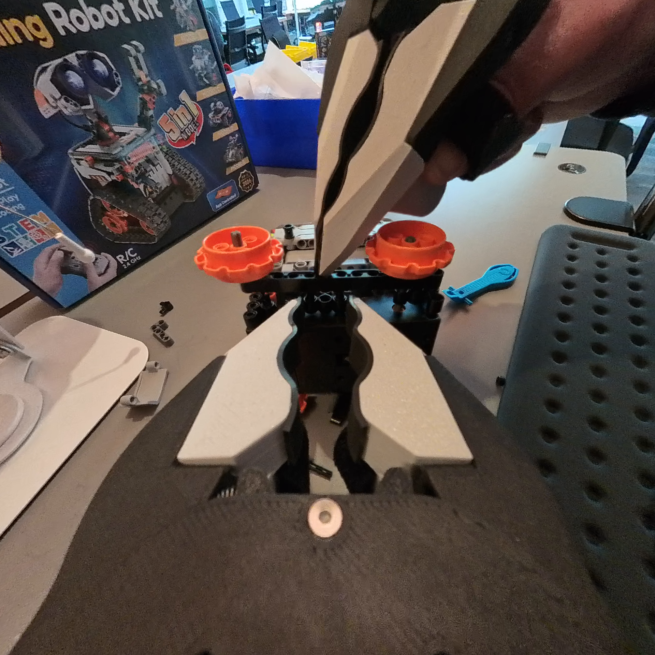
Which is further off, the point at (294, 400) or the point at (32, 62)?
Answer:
the point at (32, 62)
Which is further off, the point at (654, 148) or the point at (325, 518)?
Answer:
the point at (654, 148)
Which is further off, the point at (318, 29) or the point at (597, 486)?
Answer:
the point at (318, 29)
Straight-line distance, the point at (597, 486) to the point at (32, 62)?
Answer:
0.509 m
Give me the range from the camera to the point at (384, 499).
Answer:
0.052 m
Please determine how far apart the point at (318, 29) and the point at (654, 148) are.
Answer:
2.944 m
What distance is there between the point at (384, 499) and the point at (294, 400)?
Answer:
0.034 m
